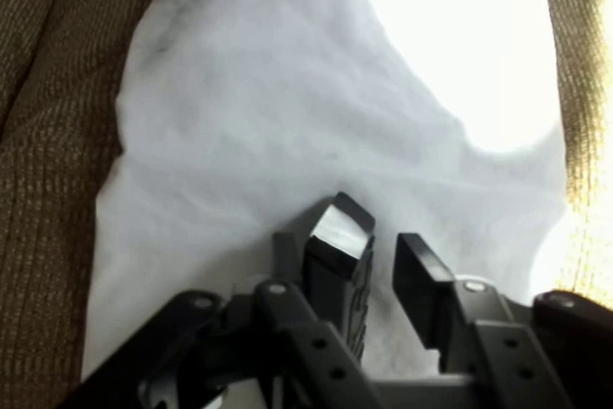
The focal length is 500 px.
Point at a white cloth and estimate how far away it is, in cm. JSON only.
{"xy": [326, 80], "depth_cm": 19.4}
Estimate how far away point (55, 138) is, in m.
0.192
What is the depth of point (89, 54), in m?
0.242
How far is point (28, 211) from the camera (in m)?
0.185
